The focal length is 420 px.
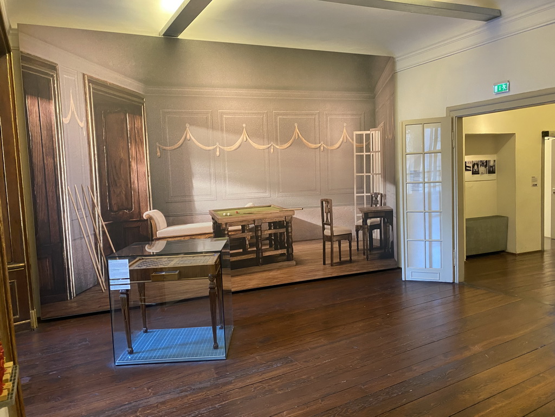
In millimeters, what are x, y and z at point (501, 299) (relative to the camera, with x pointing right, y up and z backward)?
(2532, -1028, -4746)

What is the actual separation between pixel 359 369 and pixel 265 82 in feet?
12.5

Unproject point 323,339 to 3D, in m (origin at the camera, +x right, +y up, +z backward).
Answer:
(0.42, -1.19, -3.83)

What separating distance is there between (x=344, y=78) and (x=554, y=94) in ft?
8.55

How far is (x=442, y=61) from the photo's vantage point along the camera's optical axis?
546 centimetres

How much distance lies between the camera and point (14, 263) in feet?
14.1

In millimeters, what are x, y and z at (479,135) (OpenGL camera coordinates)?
(3469, 1253, -7199)

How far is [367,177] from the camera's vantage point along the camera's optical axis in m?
6.08

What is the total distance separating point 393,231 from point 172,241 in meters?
3.63

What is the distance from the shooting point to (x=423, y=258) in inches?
227

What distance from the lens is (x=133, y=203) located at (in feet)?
16.6

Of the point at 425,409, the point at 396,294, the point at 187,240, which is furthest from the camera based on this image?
the point at 396,294

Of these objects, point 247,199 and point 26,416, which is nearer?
point 26,416

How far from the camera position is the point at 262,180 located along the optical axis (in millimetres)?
5648

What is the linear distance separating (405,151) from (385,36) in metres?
1.52

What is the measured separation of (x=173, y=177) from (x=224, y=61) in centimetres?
160

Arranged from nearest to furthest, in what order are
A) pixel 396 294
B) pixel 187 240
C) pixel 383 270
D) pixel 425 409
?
pixel 425 409 → pixel 187 240 → pixel 396 294 → pixel 383 270

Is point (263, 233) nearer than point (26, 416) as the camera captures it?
No

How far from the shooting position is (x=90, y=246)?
482cm

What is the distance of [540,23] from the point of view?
4262 millimetres

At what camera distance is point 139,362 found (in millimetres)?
3496

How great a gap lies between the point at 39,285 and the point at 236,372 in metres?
2.72
